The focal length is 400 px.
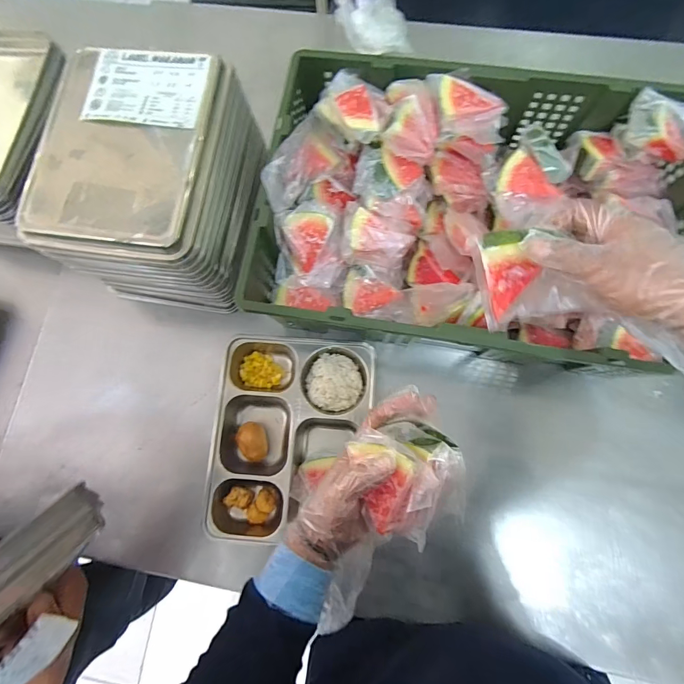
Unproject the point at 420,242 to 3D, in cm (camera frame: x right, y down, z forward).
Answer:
(11.0, -14.0, 56.1)

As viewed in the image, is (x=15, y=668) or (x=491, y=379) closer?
(x=15, y=668)

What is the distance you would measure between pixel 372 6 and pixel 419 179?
14.93 inches

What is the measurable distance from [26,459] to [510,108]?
0.881m

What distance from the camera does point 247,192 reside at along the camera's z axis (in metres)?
0.588

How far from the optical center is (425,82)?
53.1 cm

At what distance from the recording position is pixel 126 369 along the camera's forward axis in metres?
0.654

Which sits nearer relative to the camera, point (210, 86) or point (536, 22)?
point (210, 86)

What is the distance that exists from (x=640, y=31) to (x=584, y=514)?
85.93 inches

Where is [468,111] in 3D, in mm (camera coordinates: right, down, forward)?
(167, -304, 524)

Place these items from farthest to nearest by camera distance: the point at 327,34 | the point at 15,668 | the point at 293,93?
1. the point at 327,34
2. the point at 293,93
3. the point at 15,668

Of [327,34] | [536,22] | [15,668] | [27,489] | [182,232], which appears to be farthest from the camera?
[536,22]

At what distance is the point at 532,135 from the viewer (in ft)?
1.847

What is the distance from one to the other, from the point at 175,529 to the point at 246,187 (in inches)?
20.86

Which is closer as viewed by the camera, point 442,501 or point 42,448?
point 442,501

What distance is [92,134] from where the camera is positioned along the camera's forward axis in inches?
19.15

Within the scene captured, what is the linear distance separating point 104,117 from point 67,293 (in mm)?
322

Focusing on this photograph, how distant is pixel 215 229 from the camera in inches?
20.42

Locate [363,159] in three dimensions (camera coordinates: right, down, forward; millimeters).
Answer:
(28, -244, 531)

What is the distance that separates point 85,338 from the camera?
0.674m

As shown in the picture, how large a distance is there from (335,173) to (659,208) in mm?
438

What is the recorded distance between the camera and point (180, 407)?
62.4cm

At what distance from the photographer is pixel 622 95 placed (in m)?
0.526
